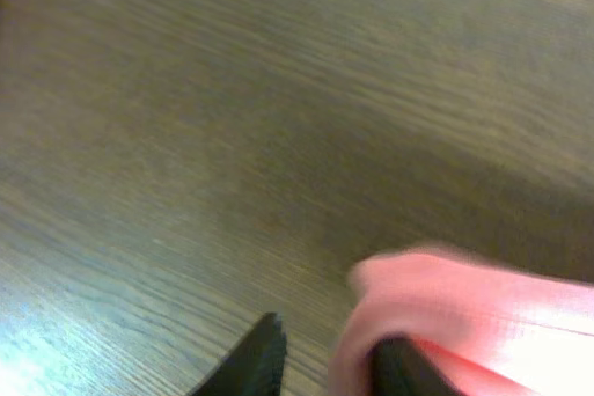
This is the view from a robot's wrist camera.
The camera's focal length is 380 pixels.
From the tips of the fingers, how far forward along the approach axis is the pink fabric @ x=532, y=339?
5.0cm
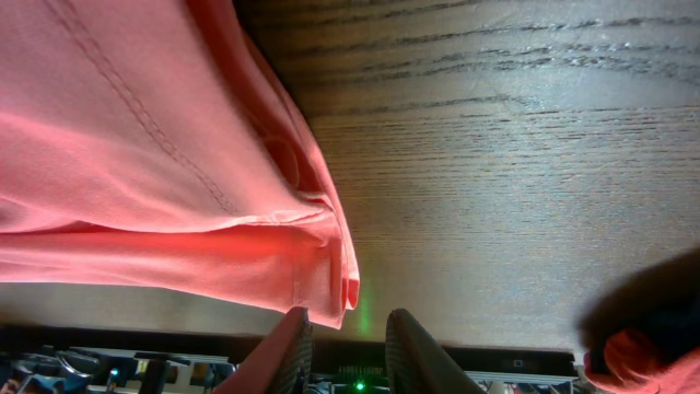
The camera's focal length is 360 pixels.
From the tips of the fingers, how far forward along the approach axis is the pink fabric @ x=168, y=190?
1.8cm
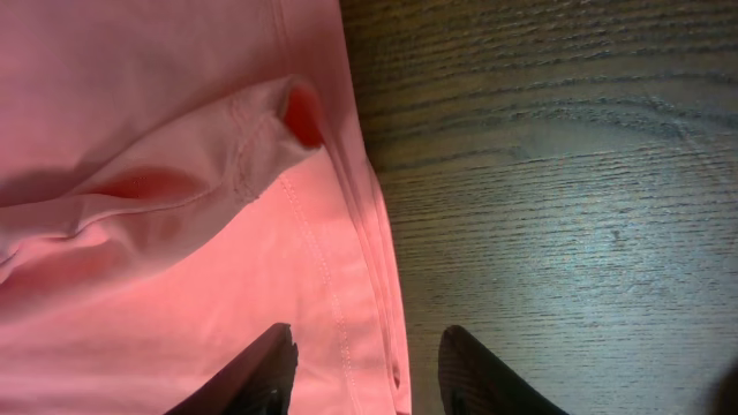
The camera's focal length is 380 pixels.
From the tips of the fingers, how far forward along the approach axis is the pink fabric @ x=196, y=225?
5.3cm
